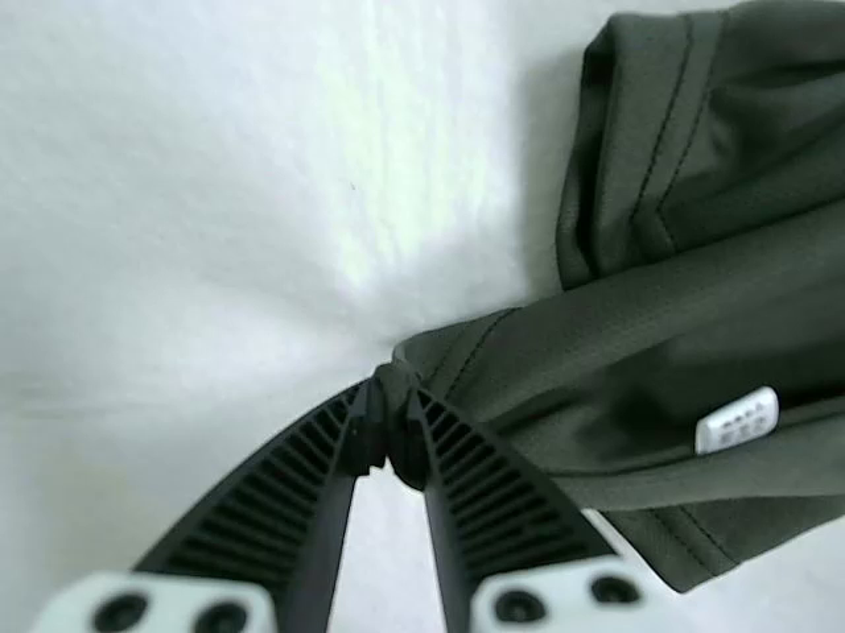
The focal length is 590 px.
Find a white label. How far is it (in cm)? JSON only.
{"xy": [734, 423], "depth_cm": 13.8}
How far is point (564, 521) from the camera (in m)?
0.086
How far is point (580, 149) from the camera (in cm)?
13.3
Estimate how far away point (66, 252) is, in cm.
14.6
